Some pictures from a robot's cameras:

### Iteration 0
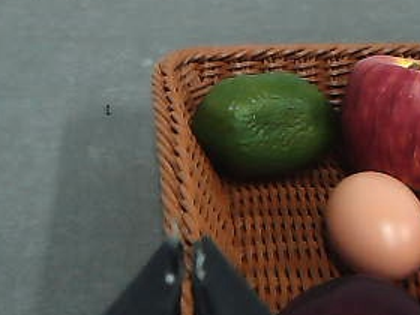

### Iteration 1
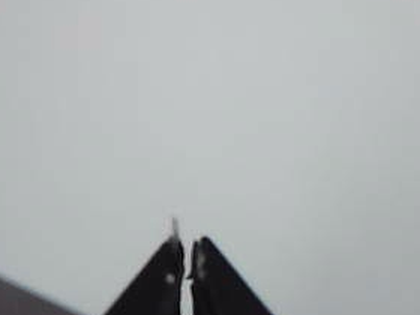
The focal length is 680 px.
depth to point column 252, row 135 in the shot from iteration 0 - 36.0 cm
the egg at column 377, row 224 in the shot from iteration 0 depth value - 30.1 cm
